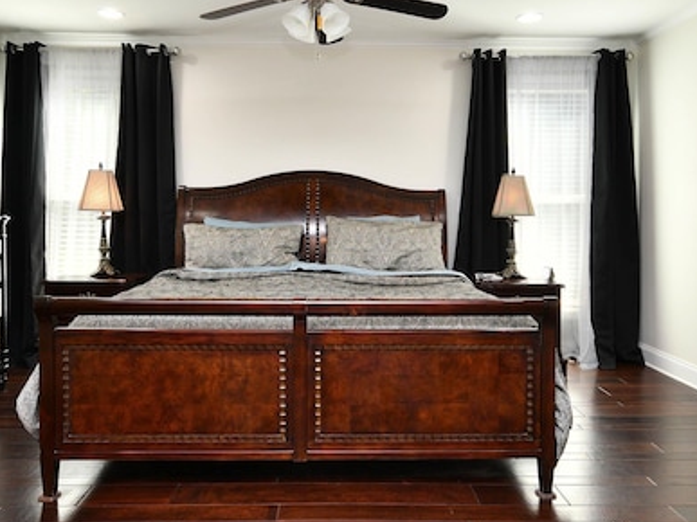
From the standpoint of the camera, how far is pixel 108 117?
4700mm

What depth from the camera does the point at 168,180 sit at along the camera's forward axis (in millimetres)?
4672

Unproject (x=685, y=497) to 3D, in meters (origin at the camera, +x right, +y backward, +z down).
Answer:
(1.30, -2.62, 0.91)

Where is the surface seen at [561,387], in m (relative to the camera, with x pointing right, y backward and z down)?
(0.87, -2.72, 0.51)

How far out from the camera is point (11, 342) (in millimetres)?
4634

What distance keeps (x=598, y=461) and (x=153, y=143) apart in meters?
3.51

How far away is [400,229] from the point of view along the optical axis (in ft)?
14.3

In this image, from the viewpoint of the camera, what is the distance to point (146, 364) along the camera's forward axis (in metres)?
2.45

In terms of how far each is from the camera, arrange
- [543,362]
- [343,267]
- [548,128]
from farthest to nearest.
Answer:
[548,128]
[343,267]
[543,362]

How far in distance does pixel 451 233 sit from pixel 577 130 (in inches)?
48.3

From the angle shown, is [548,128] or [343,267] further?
[548,128]

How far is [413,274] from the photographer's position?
3883mm

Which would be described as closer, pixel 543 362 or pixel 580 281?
pixel 543 362

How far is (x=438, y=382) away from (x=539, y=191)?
282 cm

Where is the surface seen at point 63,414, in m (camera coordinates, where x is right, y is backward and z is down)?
(-1.08, -2.46, 0.58)

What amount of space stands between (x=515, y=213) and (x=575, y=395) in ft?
3.97

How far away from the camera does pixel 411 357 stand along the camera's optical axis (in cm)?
251

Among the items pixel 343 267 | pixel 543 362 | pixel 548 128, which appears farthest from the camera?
pixel 548 128

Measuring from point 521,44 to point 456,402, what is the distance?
3.29 meters

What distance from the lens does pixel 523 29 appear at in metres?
4.59

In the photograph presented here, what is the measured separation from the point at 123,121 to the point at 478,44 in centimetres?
269

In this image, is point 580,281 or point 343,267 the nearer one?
point 343,267

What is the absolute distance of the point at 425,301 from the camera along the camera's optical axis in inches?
98.0
